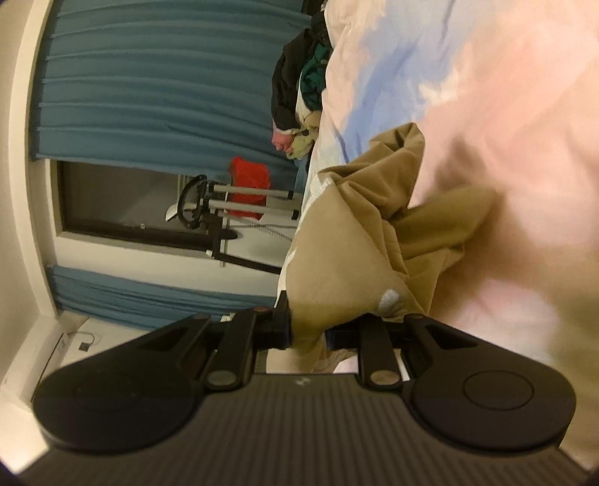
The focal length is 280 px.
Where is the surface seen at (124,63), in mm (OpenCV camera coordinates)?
(-1072, -1005, 1162)

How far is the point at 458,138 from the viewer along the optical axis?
0.758 ft

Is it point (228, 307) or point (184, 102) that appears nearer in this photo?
point (184, 102)

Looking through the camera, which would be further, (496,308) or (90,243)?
(90,243)

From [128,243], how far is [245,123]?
1255mm

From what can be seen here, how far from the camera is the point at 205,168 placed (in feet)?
5.01

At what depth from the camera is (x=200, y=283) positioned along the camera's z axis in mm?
1985

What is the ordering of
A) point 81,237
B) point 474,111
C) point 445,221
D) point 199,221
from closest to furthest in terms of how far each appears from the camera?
point 445,221 → point 474,111 → point 199,221 → point 81,237

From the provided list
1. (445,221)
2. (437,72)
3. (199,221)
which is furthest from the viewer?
(199,221)

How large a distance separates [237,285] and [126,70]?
5.583 feet

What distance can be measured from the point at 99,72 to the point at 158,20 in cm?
47.7

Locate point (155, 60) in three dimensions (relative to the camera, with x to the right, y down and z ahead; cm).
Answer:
(-86.2, -99.9, 121.0)

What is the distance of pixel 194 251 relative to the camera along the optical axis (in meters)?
1.93

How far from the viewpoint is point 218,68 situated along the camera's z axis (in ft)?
4.35

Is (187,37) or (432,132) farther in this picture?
(187,37)

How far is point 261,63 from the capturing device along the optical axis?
4.444ft

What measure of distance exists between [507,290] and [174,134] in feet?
5.46

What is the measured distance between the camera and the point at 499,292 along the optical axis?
17.7 cm

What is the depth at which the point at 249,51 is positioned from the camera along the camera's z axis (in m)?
1.31

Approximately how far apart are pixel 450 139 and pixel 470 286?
145 mm

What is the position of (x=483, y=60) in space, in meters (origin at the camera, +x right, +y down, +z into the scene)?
(0.173, -0.167, 0.188)

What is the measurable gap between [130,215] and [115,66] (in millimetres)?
1095

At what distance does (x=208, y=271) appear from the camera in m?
1.97
